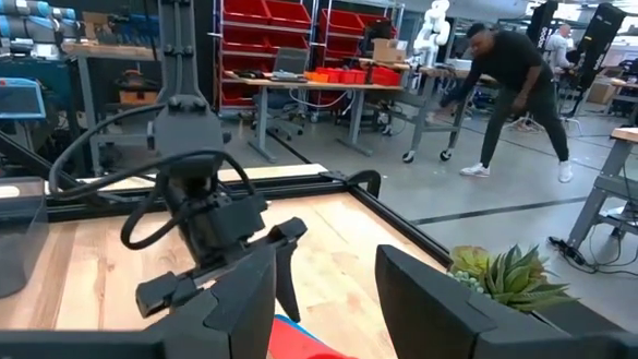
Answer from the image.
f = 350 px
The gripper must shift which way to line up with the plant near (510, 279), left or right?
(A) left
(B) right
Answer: B
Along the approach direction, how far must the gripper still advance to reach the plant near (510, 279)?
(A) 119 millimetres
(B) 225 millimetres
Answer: B
